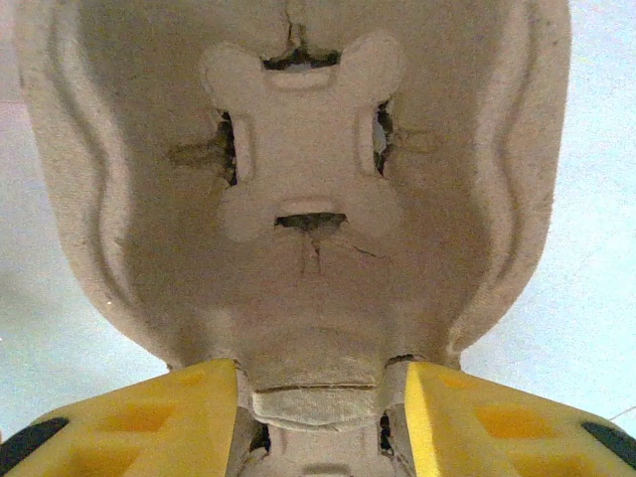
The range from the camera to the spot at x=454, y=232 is 9 centimeters.
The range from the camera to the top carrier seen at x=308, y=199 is 12 centimeters.
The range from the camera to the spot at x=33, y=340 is 17 centimeters.
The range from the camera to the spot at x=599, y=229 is 15 centimeters.
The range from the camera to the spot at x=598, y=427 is 6 centimeters.
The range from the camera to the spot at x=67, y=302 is 17 centimeters.
